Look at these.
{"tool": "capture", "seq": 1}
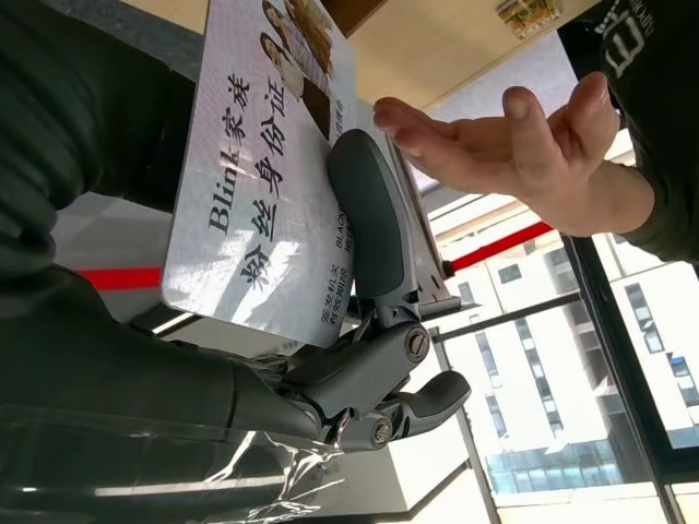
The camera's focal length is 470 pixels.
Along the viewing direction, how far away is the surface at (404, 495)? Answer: The depth is 9.9 feet.
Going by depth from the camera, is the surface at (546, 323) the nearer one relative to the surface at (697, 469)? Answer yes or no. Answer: no
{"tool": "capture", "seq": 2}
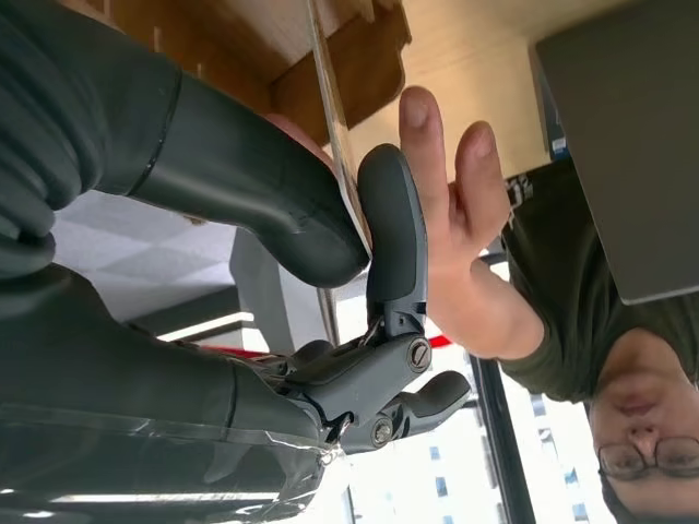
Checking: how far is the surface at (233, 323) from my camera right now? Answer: Somewhere near 11.3 feet.
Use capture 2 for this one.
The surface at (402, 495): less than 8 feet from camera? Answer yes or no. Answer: no
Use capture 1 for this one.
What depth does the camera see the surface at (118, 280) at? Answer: 2.8 feet or so.
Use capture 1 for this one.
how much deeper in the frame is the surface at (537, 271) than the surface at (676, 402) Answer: The gap is 2.2 feet.
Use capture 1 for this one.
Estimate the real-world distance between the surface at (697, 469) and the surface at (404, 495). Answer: Straight line: 6.2 feet.
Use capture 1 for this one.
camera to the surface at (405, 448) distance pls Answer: About 10.6 feet.
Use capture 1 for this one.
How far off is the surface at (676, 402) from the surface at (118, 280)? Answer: Estimated: 11.3 feet.
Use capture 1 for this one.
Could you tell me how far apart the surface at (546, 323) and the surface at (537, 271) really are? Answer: About 1.3 feet apart.
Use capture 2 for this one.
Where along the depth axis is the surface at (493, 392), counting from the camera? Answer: Roughly 11.4 feet.
